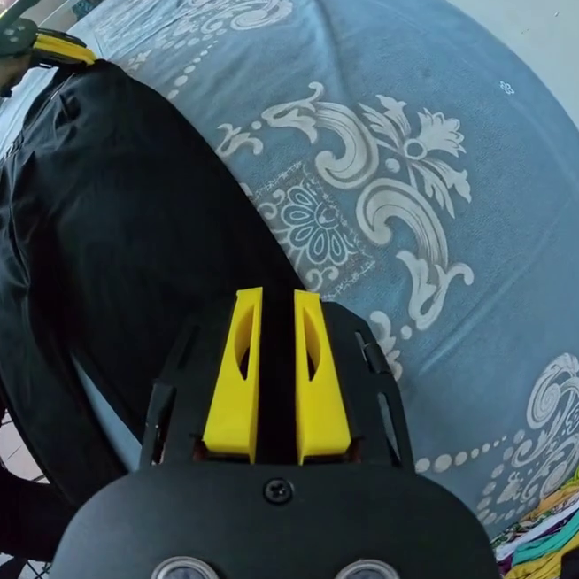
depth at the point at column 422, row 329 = 18 cm
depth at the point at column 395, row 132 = 19 cm
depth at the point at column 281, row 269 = 19 cm
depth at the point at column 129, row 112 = 21 cm
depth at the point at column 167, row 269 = 20 cm
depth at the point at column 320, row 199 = 19 cm
